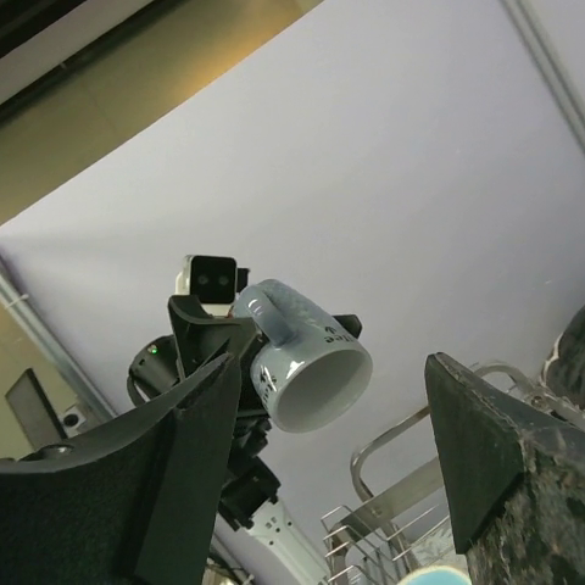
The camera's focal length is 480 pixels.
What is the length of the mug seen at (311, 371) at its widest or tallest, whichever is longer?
10.1cm.

